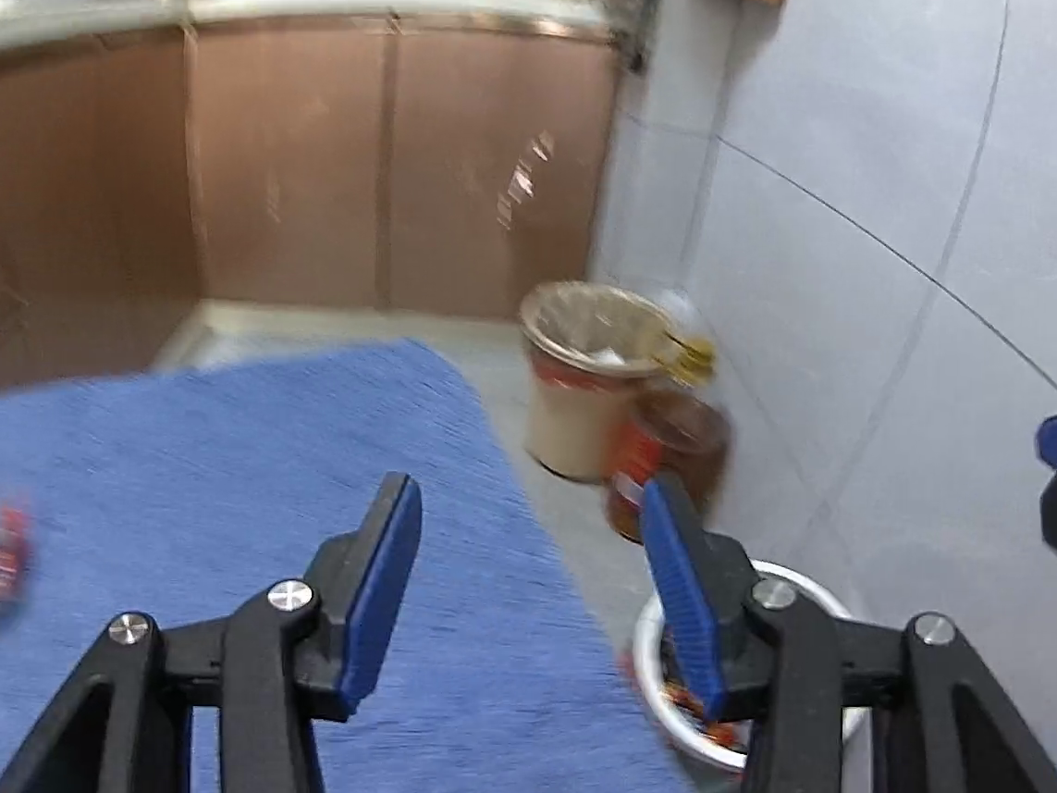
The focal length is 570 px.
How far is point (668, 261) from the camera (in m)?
1.06
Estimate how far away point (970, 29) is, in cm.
34.7
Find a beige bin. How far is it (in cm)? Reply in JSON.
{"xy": [594, 321], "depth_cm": 107.0}
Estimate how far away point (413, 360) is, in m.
0.46
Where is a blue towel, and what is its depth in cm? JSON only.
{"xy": [501, 773], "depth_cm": 19.8}
